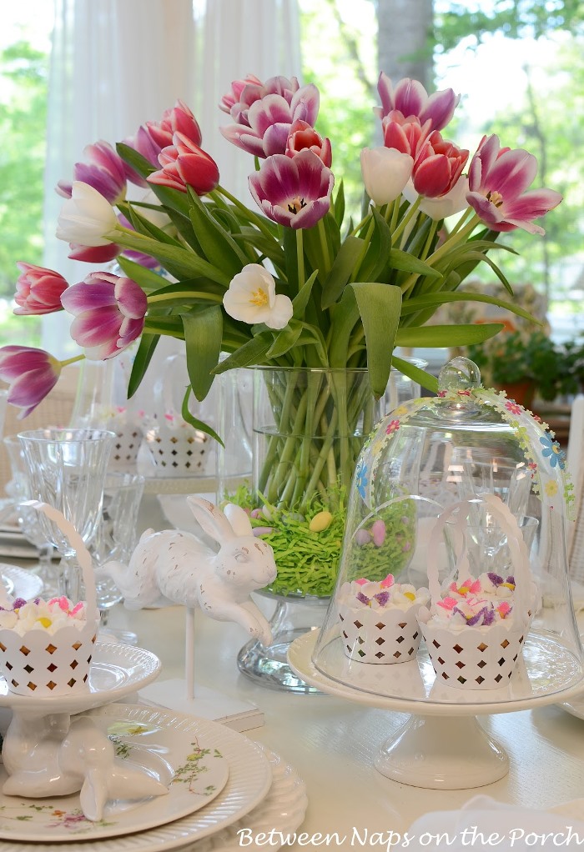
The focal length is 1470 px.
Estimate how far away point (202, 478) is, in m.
1.621
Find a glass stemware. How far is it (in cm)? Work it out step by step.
Position in the image: (69, 488)
Edges: (66, 428), (74, 601)
Size in the image = √((74 - 66)² + (601 - 428)²) = 173 px
True size ≈ 15.4 cm
Depth = focal length × true size / size in the image = 1470 × 15.4 / 173 = 130.9 cm
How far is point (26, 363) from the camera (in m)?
1.285
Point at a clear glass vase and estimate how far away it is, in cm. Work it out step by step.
Position in the image: (297, 484)
Edges: (276, 686), (309, 369)
Size in the image = √((309 - 276)² + (686 - 369)²) = 319 px
True size ≈ 27.9 cm
Depth = focal length × true size / size in the image = 1470 × 27.9 / 319 = 128.6 cm
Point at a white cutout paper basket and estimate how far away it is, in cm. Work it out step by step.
Position in the image: (482, 641)
Edges: (470, 689), (491, 494)
Size in the image = √((491 - 470)² + (689 - 494)²) = 196 px
True size ≈ 14.4 cm
Depth = focal length × true size / size in the image = 1470 × 14.4 / 196 = 108.0 cm
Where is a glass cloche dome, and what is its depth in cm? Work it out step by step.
Position in the image: (455, 557)
Edges: (441, 703), (472, 363)
Size in the image = √((472 - 441)² + (703 - 363)²) = 341 px
True size ≈ 27.6 cm
Depth = focal length × true size / size in the image = 1470 × 27.6 / 341 = 119.0 cm
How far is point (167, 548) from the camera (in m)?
1.182
